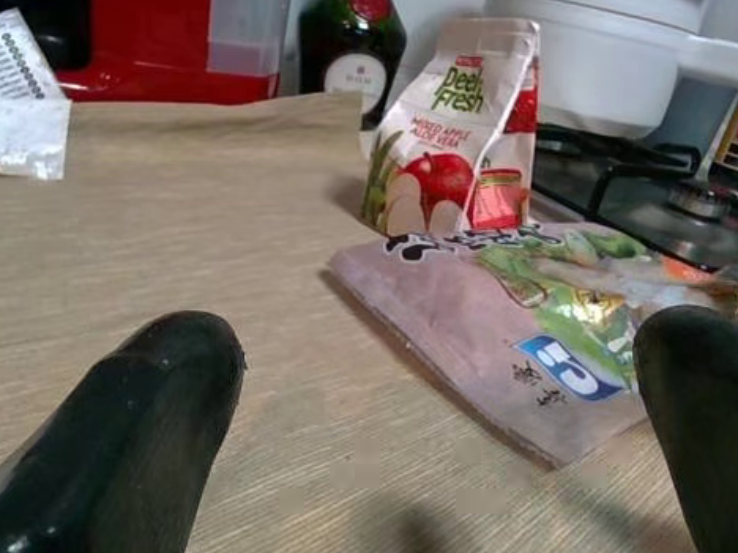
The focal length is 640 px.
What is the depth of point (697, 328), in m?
0.09
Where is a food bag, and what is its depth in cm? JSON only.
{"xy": [451, 159], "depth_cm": 29.9}
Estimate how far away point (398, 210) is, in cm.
31.6
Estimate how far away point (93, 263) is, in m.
0.24
